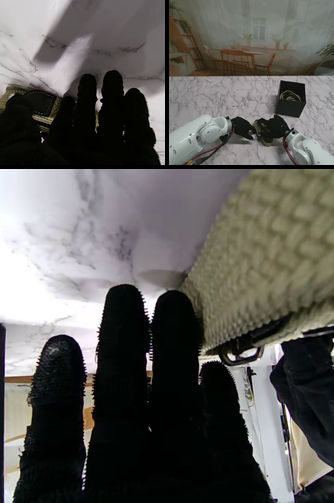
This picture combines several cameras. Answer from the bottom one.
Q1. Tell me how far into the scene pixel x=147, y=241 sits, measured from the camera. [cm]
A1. about 8.9 centimeters

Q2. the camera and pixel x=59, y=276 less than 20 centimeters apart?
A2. yes

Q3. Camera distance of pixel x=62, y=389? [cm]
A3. about 11.4 centimeters

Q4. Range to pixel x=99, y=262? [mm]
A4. about 100 millimeters

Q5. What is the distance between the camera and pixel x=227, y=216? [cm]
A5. about 7.5 centimeters

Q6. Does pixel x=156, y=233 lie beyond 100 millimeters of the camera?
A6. no

